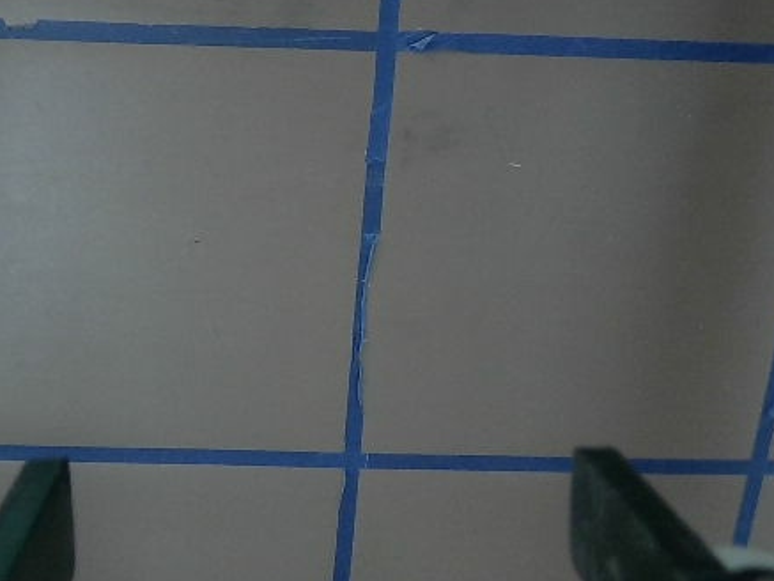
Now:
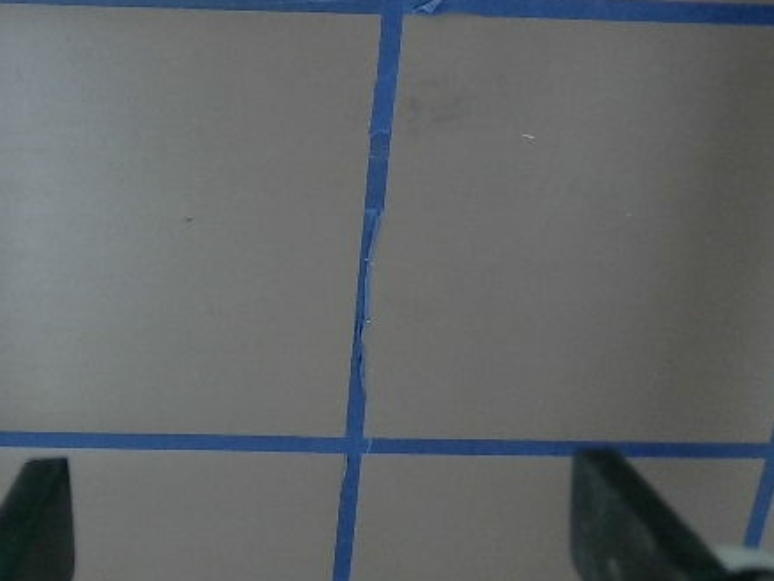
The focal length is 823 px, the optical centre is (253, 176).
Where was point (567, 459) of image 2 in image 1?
[560, 471]
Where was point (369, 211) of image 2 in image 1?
[365, 235]
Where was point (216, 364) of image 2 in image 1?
[221, 380]
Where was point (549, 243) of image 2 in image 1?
[536, 266]
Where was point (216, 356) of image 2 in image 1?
[221, 374]
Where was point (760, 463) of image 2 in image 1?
[743, 479]
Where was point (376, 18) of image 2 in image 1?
[371, 55]
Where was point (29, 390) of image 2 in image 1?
[42, 406]
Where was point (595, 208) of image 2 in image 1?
[579, 232]
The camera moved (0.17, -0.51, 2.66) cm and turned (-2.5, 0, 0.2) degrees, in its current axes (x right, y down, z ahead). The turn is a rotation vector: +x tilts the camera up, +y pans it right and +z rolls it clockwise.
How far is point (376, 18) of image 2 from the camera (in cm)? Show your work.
In image 1: (371, 55)
Lens distortion: small
Corrected for the turn = (371, 55) rotated by (2.5, 0, -0.2) degrees = (371, 18)
Disparity in x = 371 - 376 = -5 px, too small to triangulate
Estimated depth ~ 38.2 cm
